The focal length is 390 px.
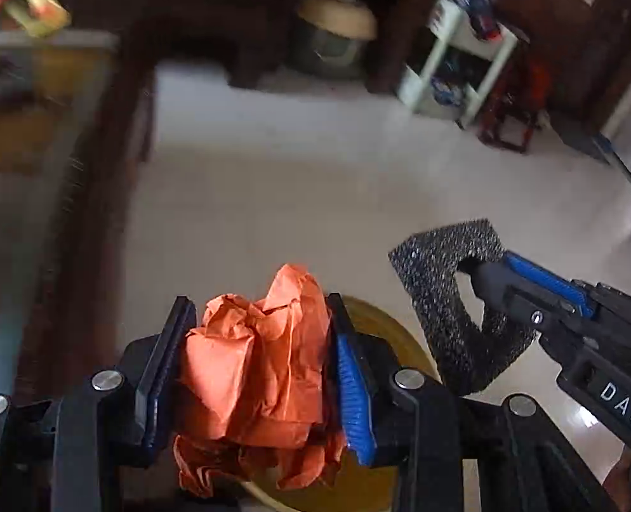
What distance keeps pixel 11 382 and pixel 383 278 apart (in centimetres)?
85.4

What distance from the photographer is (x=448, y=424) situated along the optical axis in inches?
2.73

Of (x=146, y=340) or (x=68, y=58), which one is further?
(x=68, y=58)

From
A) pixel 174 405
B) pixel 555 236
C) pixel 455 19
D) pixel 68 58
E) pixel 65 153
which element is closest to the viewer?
pixel 174 405

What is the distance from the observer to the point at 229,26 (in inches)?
38.98

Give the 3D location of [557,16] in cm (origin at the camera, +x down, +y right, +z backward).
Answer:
(-118.7, 136.2, -149.3)

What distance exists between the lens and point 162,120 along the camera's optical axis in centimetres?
97.4

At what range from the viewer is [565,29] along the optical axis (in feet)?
5.135

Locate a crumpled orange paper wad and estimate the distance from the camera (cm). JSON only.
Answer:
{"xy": [259, 376], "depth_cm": 8.9}

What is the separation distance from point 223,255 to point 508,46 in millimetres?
1439

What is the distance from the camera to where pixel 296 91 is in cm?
130.1

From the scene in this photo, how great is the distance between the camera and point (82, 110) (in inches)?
7.72

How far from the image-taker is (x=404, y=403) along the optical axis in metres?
0.078

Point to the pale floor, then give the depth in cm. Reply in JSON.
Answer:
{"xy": [256, 192], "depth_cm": 93.3}

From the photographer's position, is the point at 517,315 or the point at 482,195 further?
the point at 482,195

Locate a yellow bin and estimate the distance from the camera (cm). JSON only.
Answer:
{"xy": [383, 478], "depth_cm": 44.6}

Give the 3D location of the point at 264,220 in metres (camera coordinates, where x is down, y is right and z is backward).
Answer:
(-0.081, -0.117, -0.889)

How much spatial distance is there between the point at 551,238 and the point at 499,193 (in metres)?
0.293

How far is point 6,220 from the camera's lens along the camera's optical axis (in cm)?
13.8

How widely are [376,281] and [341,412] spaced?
0.825 m
